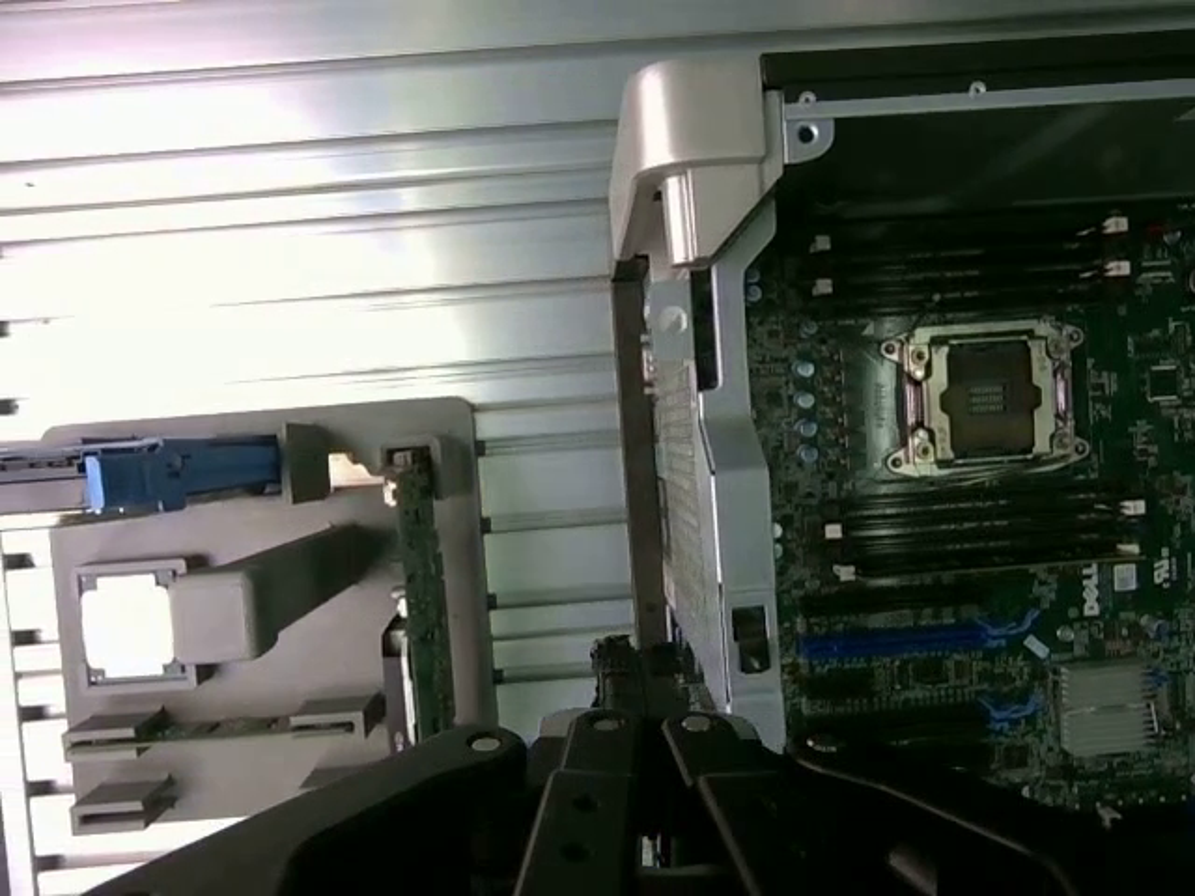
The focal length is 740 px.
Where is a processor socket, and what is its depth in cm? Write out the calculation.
Position in the image: (984, 387)
Opposite edges: (904, 403), (1070, 393)
Span in pixels = √((1070 - 904)² + (403 - 393)²) = 166 px
True span ≈ 8.3 cm
Distance from the camera = focal length × true span / span in pixels = 740 × 8.3 / 166 = 37.0 cm
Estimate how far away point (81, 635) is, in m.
0.367
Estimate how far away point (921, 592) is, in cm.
36.3
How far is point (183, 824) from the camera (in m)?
0.381
